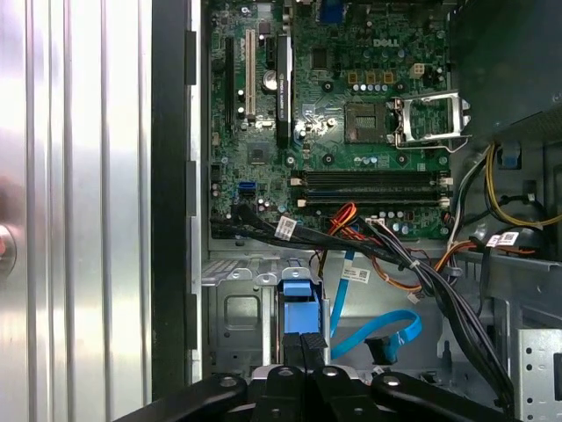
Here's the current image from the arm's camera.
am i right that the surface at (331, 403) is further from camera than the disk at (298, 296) no
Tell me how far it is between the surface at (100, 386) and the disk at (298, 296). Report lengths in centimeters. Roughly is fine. about 28 cm
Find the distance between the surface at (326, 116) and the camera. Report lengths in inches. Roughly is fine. about 14 in
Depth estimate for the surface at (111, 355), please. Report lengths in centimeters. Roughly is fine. about 36 cm
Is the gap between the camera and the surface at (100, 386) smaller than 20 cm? no
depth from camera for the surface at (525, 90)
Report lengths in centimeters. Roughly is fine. about 26 cm
